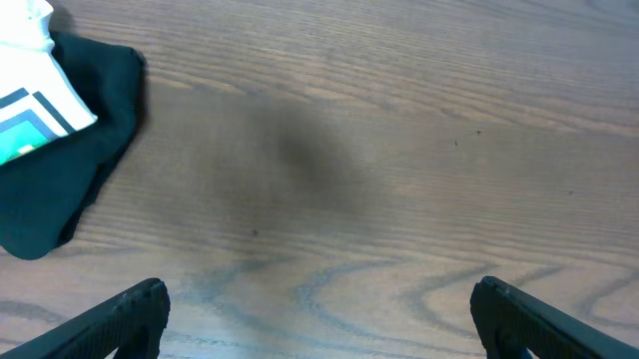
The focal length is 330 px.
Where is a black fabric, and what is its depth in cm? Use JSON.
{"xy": [52, 179], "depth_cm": 26.9}
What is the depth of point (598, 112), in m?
0.450
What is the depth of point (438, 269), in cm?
33.5
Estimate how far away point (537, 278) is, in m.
0.349
